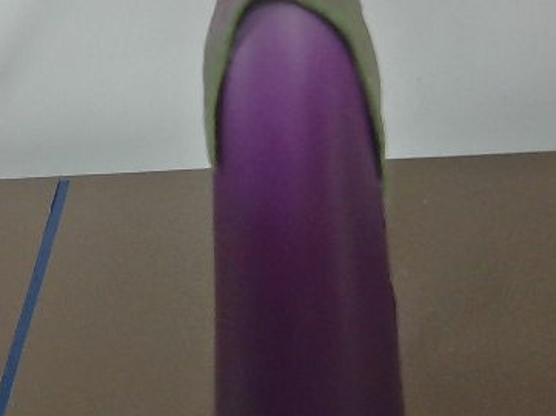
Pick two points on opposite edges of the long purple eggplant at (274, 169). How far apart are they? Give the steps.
Real size ~ 2.9 cm
Edges: (214, 171), (380, 166)
Size in the image = sqrt((380 - 214)**2 + (171 - 166)**2) = 166 px
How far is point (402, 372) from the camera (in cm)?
24.9
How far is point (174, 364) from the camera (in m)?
0.310
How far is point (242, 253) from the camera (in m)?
0.111
